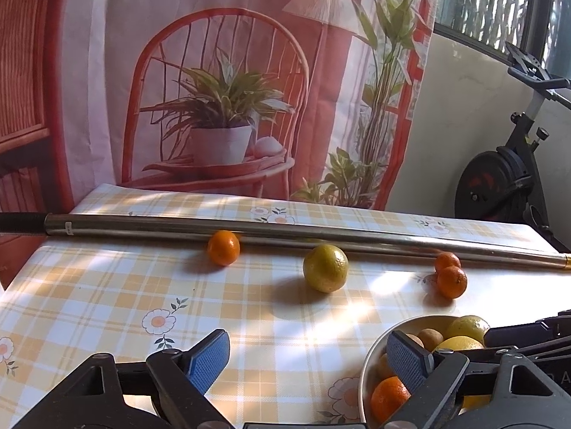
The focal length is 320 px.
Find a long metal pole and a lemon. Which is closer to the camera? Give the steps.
Long metal pole: at (259, 234), depth ~ 36.5 cm
Lemon: at (325, 264), depth ~ 30.8 cm
Compare the depths: 30.8 < 36.5
Closer: lemon
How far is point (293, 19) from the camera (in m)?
0.534
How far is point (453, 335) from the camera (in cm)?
25.5
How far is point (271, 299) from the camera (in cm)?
30.9
